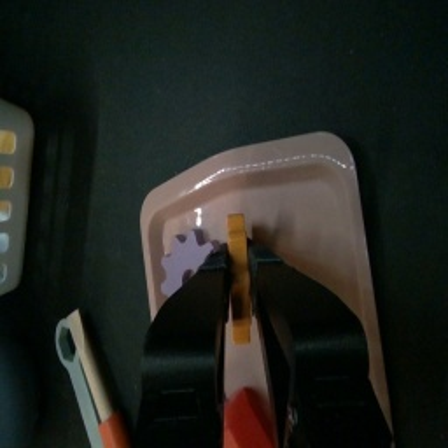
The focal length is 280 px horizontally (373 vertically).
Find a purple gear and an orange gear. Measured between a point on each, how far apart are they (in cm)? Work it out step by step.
Purple gear: at (182, 261), depth ≈ 19.7 cm
Orange gear: at (233, 279), depth ≈ 12.7 cm
Offset across the image ≈ 3.4 cm
Depth offset = 19.7 - 12.7 = 7.0 cm
Total distance = √(offset across the image² + depth offset²) = √(3.4² + 7.0²) = 7.8 cm
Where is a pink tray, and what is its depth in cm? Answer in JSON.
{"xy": [280, 191], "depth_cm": 16.2}
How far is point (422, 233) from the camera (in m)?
0.128
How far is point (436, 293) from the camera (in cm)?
12.6
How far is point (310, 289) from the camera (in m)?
0.091
